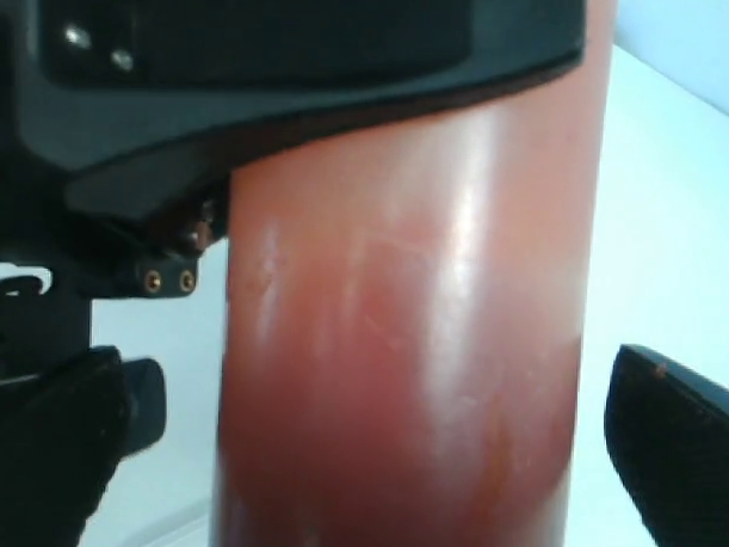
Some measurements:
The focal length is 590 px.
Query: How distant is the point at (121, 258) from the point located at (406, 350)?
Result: about 7.6cm
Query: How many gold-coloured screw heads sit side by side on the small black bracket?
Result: There are two gold-coloured screw heads.
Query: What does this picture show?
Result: A close-up of a shiny reddish-orange cylindrical object in front of a pale background, with black gripper parts around it.
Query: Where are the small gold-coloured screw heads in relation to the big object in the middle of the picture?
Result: To the left of it
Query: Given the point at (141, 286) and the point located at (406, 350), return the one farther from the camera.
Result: the point at (141, 286)
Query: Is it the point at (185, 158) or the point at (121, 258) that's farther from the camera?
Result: the point at (121, 258)
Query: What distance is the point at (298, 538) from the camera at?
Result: about 9.3cm
